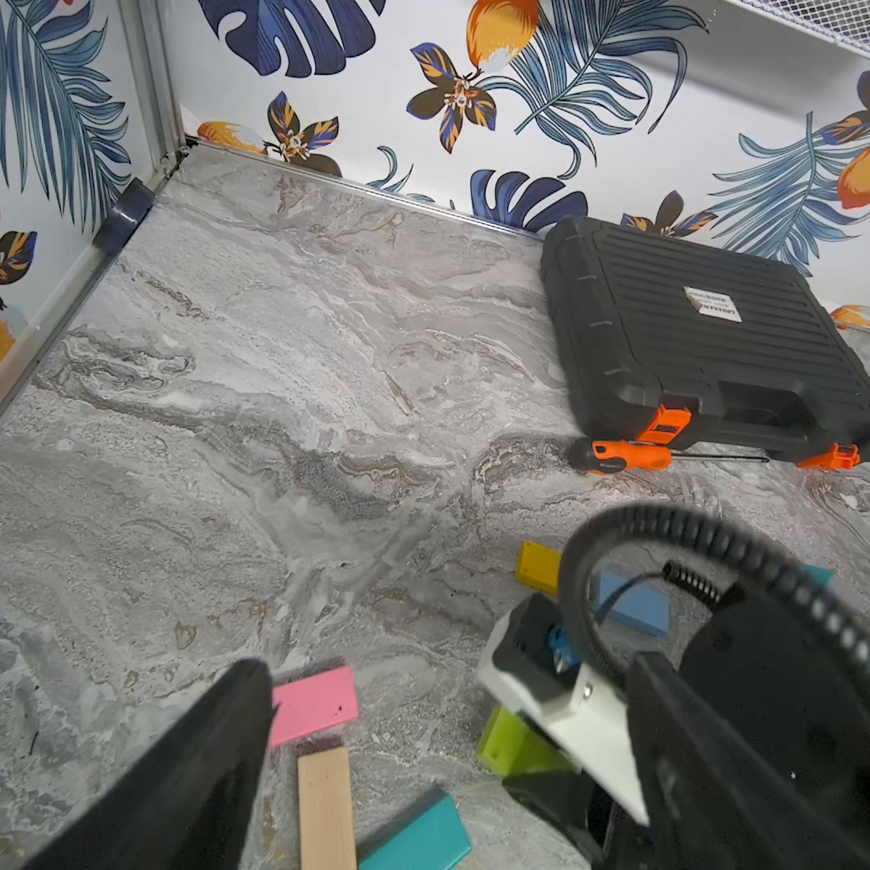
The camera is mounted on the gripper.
> Estimate the gripper-frame move that brings the fingertips to the pink block. I need it in metres. Number only. Count right and down and forward as positive.
-0.087, 0.202, 0.131
